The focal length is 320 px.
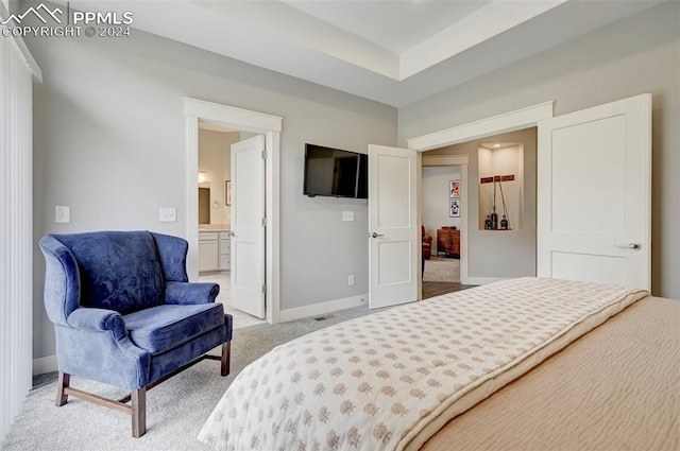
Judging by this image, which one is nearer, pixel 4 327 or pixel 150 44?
pixel 4 327

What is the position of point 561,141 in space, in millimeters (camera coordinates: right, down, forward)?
(1937, -734, 2771)

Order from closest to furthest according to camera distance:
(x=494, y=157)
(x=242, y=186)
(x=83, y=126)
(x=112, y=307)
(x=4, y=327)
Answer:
1. (x=4, y=327)
2. (x=112, y=307)
3. (x=83, y=126)
4. (x=242, y=186)
5. (x=494, y=157)

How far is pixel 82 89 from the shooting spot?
2402 millimetres

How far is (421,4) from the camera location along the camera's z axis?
2.75 m

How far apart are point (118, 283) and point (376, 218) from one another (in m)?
2.71

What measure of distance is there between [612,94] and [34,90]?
438 cm

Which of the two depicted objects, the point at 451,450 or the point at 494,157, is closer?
the point at 451,450

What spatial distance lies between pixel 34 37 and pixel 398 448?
333cm

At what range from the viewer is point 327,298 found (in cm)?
381

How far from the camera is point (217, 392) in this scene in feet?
6.57

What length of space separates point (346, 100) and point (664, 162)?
9.97ft

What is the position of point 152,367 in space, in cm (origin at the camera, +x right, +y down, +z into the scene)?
(-98, 75, 166)

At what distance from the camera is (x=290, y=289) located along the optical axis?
3520mm

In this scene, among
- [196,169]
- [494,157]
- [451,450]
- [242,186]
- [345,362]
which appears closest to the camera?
[451,450]

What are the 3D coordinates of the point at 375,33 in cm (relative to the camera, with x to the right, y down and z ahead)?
(36, -192, 316)

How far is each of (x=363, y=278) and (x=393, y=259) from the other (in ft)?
1.54

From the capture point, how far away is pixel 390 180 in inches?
159

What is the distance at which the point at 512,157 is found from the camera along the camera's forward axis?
18.3 feet

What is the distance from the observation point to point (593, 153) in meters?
2.57

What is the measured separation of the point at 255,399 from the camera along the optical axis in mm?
847

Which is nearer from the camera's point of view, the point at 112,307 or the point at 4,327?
the point at 4,327

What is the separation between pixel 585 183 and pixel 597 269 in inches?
27.8
